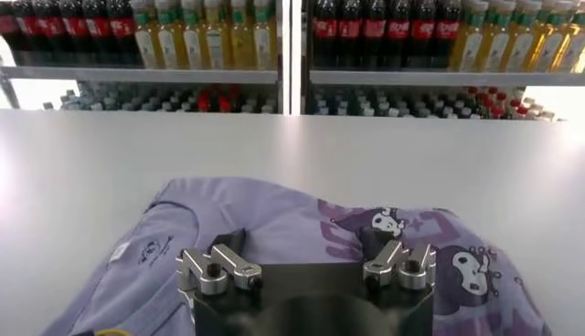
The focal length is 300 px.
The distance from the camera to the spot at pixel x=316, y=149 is 373 millimeters.
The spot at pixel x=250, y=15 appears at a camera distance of 904 millimeters.
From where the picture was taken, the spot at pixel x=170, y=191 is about 289 millimeters away.
